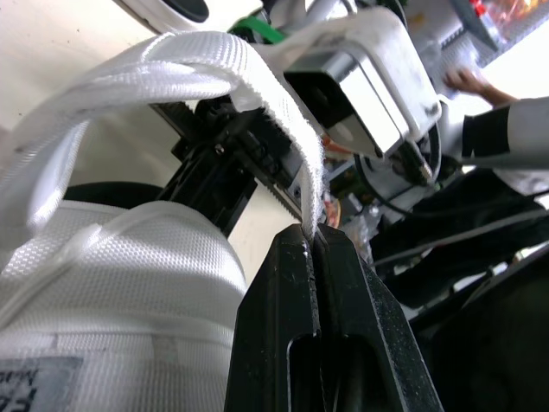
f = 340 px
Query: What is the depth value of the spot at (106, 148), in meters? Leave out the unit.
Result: 0.188
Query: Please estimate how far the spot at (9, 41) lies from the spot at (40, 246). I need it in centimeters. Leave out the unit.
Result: 15.5
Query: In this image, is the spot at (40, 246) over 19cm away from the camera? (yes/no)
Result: no
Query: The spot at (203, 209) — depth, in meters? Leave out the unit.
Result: 0.141
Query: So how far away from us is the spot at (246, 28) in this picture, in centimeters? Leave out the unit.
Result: 17.1
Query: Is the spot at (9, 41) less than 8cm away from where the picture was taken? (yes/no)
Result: no
